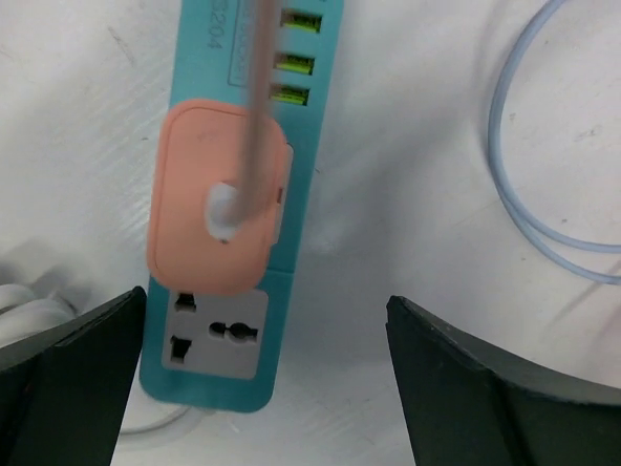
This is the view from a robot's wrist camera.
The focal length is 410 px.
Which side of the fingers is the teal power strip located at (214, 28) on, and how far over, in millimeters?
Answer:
Left 16mm.
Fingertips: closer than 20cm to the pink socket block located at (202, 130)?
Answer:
Yes.
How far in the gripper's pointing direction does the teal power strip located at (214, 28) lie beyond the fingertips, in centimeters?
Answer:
About 4.9cm.
